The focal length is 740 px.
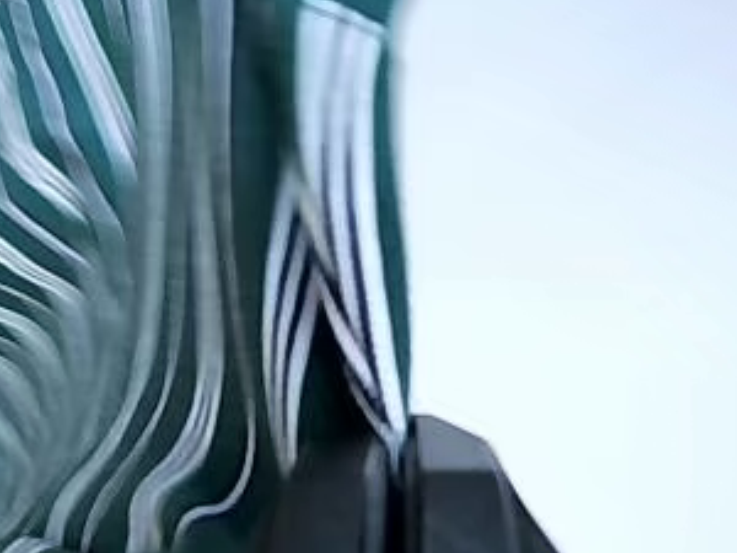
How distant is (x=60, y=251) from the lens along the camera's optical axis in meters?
0.216

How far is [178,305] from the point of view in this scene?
15.1cm

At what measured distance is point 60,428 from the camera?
0.201 metres

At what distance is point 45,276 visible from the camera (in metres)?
0.220

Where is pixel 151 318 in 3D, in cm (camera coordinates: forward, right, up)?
(16.3, -4.8, -0.9)

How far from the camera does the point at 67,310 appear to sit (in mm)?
208

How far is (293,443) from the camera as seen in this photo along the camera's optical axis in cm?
8.9

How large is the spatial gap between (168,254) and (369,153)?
0.079 metres

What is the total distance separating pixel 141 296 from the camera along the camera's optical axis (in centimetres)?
17.0

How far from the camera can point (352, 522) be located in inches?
2.73

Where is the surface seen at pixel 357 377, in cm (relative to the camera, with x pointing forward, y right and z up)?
(8.6, -0.1, -1.2)

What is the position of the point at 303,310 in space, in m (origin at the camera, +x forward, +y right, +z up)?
(0.091, -0.008, -0.004)

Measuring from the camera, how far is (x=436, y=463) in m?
0.078
